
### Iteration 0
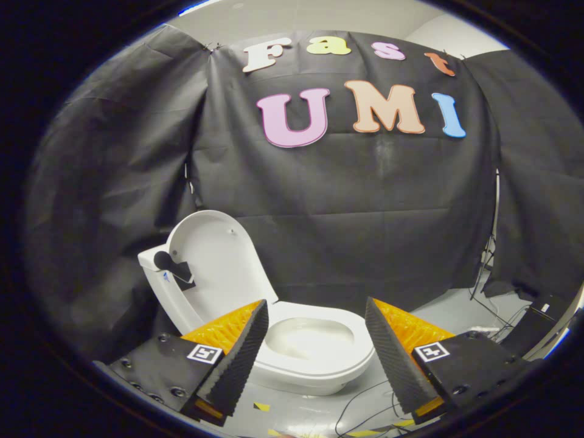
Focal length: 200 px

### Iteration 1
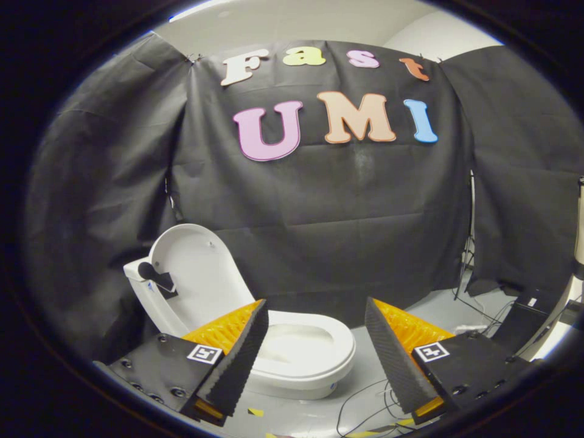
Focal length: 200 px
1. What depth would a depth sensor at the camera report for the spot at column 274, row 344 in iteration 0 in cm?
50.5
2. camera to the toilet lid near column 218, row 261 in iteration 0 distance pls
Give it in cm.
57.1
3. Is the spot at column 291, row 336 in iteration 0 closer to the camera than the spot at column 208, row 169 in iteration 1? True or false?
True
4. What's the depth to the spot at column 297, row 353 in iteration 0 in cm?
48.7
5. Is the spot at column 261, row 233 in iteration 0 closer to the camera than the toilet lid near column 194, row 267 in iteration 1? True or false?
False
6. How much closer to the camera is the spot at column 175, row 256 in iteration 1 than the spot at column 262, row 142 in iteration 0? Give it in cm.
31.0
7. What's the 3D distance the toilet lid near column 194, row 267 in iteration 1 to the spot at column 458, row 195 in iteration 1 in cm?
122.8
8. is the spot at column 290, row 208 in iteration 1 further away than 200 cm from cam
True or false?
False
